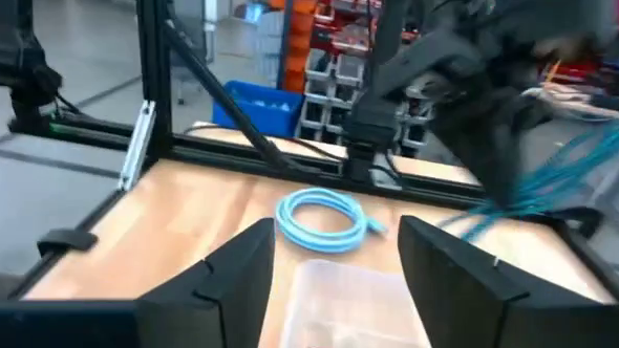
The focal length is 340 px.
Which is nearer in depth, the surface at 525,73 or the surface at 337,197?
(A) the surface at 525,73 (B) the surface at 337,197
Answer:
(A) the surface at 525,73
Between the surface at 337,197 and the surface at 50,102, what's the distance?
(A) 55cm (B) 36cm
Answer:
(A) 55cm
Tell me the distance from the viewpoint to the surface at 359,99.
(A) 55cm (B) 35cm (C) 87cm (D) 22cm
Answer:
(A) 55cm
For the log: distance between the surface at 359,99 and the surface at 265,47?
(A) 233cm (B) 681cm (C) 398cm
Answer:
(A) 233cm
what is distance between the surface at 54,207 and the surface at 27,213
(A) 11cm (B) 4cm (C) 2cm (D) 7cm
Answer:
(A) 11cm
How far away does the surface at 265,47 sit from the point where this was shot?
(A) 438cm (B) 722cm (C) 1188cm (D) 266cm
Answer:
(D) 266cm
